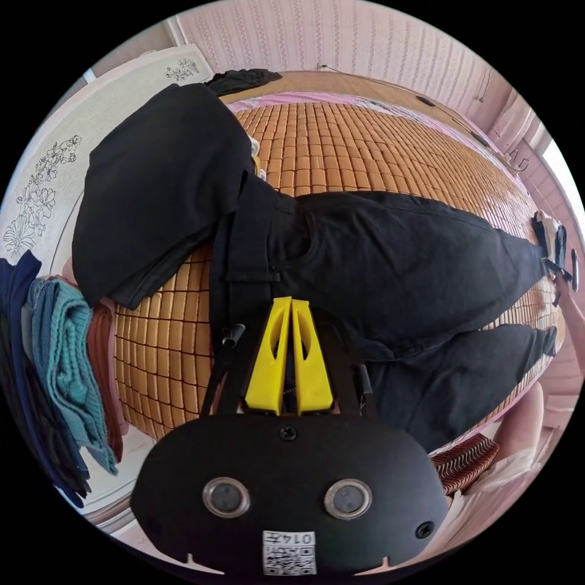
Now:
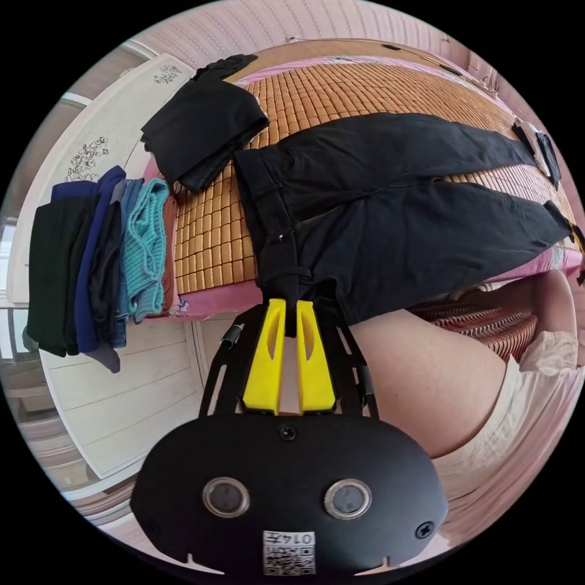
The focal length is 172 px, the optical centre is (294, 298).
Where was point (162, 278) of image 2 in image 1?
[108, 440]
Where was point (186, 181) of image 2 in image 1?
[115, 298]
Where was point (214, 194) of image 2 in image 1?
[160, 313]
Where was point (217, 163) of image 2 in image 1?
[164, 269]
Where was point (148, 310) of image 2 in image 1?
out of view
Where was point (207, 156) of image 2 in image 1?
[140, 269]
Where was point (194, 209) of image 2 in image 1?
[135, 320]
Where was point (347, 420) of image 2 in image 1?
on the gripper
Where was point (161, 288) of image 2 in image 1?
[111, 452]
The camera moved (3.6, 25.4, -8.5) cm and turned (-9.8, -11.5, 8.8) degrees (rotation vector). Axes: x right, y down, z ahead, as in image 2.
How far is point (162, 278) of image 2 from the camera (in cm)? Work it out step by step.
Same point in image 1: (108, 440)
Lens distortion: too large to triangulate
Depth by eye ≈ 26.1 cm
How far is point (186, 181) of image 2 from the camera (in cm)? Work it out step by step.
Same point in image 1: (115, 298)
Lens distortion: too large to triangulate
Depth by eye ≈ 27.3 cm
